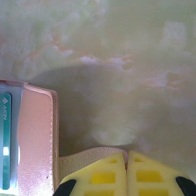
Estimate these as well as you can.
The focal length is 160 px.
The Euclidean distance from the gripper fingertips to the beige strip at (86,158) is 0.033 meters.
